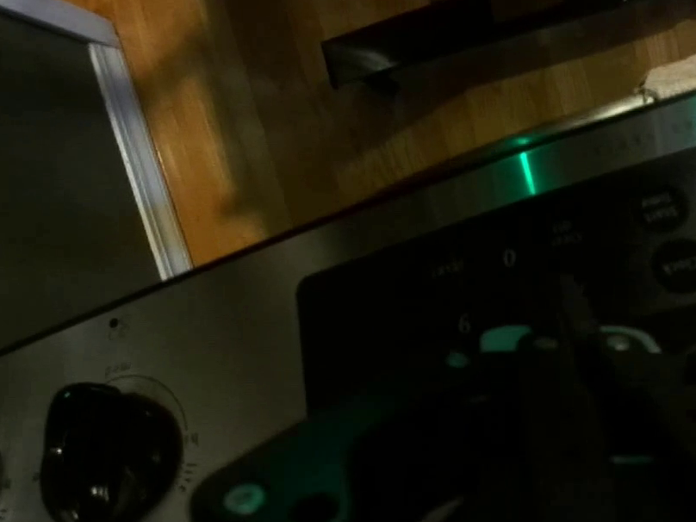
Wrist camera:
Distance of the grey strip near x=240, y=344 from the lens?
It's roughly 0.235 m from the lens.
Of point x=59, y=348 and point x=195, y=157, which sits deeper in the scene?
I'd go with point x=195, y=157.
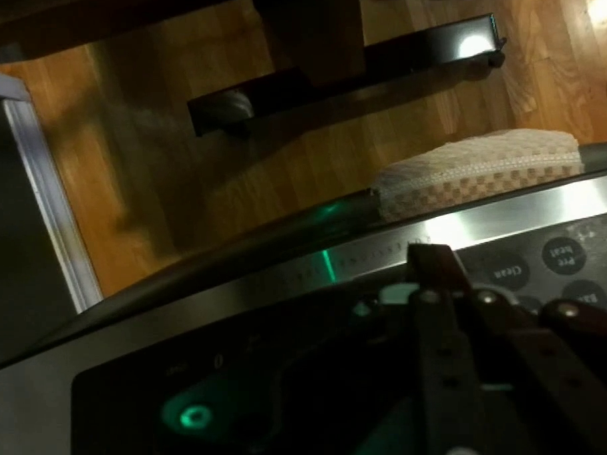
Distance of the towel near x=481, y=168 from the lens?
It's roughly 0.360 m from the lens.
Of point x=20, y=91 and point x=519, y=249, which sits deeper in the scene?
I'd go with point x=20, y=91.
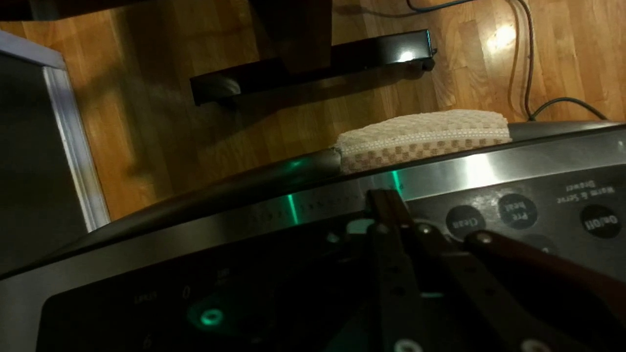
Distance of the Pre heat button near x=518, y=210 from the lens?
It's roughly 0.175 m from the lens.
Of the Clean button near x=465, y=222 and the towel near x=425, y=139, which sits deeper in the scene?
I'd go with the towel.
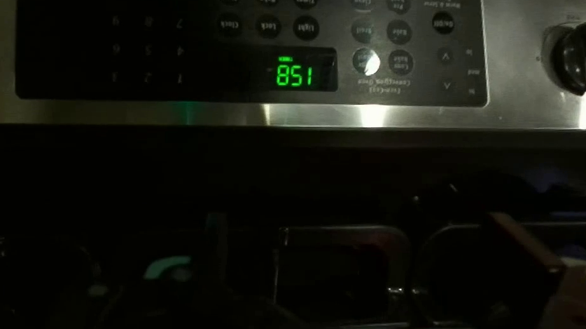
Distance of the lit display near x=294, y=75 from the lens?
It's roughly 0.310 m from the lens.
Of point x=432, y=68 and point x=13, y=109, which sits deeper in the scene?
I'd go with point x=432, y=68.
